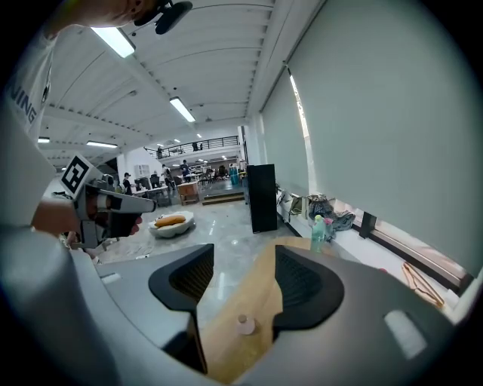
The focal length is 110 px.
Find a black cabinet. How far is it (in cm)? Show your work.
Pixel: (261, 198)
Endpoints: (249, 199), (275, 197)
Span in pixels = √((275 − 249)² + (199 − 197)²) = 26 px
Actual span ≈ 39.5 cm
Distance = focal length × actual span / span in pixels = 110 × 39.5 / 26 = 167.1 cm
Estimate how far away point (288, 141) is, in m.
1.759
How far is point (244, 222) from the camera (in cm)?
222.8
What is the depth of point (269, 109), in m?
2.181
